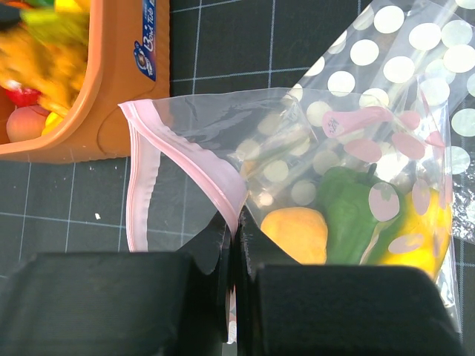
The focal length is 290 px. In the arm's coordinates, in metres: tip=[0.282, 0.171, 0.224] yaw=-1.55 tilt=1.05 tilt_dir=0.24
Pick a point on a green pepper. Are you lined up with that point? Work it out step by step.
Green pepper: at (342, 199)
Spot straight below the gripper: (298, 215)
Offset right in the picture ≈ 0.050 m
Offset up in the picture ≈ 0.015 m
Picture right, in the arm's axes = (cos(yaw), sin(yaw)) = (cos(-1.55), sin(-1.55)) = (0.021, -1.000)
Picture up, in the arm's axes = (-sin(yaw), cos(yaw)) = (1.000, 0.021)
Move = offset right * picture right + offset up * picture up = 0.050 * (0.021, -1.000) + 0.015 * (1.000, 0.021) = (0.016, -0.050) m
Goal = tip + move = (0.282, 0.171) + (0.016, -0.050) = (0.298, 0.121) m
Length of the move = sqrt(0.016^2 + (-0.050)^2) = 0.052 m
Lined up (within 0.02 m)? 0.052 >= 0.02, so no
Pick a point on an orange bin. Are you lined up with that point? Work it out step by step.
Orange bin: at (93, 131)
Spot straight below the gripper: (298, 215)
Offset right in the picture ≈ -0.181 m
Offset up in the picture ≈ 0.082 m
Picture right, in the arm's axes = (cos(yaw), sin(yaw)) = (cos(-1.55), sin(-1.55)) = (0.021, -1.000)
Picture up, in the arm's axes = (-sin(yaw), cos(yaw)) = (1.000, 0.021)
Move = offset right * picture right + offset up * picture up = -0.181 * (0.021, -1.000) + 0.082 * (1.000, 0.021) = (0.078, 0.183) m
Goal = tip + move = (0.282, 0.171) + (0.078, 0.183) = (0.360, 0.354) m
Length of the move = sqrt(0.078^2 + 0.183^2) = 0.199 m
Lined up (within 0.02 m)? 0.199 >= 0.02, so no
